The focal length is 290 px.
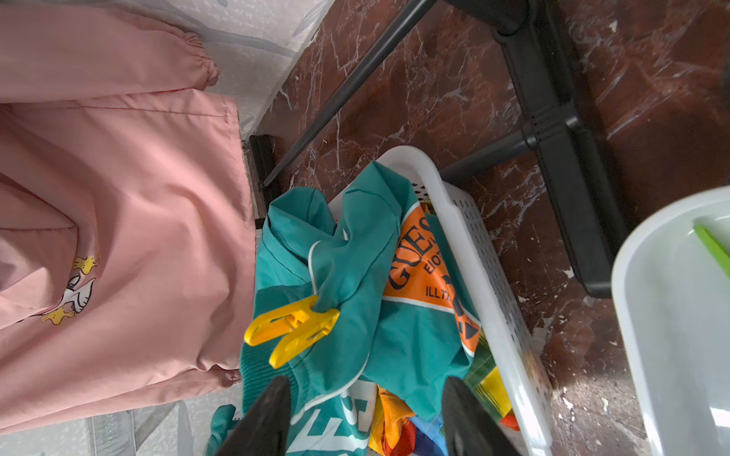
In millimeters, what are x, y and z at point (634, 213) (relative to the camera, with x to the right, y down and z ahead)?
(187, -10, 200)

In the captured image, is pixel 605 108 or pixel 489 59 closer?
pixel 605 108

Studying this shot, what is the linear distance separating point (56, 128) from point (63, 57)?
7.6 cm

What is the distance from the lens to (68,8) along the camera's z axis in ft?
1.117

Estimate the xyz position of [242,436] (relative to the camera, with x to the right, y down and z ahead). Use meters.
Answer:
(-0.029, 0.046, 0.069)

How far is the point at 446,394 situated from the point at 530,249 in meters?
0.211

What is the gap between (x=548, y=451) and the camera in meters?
0.168

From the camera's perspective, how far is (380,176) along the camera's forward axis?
20.7 cm

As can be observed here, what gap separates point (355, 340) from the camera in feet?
0.601

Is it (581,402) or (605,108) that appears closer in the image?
(605,108)

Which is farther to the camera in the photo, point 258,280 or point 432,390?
point 258,280

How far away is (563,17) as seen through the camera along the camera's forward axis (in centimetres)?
21.4

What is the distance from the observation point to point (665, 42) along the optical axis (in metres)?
0.178

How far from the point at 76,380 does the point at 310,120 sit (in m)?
0.469

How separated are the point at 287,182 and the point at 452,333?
51.6 cm

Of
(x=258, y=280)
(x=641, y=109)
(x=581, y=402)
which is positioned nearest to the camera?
(x=641, y=109)

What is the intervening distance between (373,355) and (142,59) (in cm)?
43.6

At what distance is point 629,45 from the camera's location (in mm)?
190

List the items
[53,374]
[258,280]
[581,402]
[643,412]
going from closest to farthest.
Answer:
[643,412] → [581,402] → [258,280] → [53,374]

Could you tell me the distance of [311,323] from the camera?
17.1 centimetres

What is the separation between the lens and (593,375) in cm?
23.5

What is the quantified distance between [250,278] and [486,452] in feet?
1.541

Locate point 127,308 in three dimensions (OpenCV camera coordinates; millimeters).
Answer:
(-328, 103, 399)
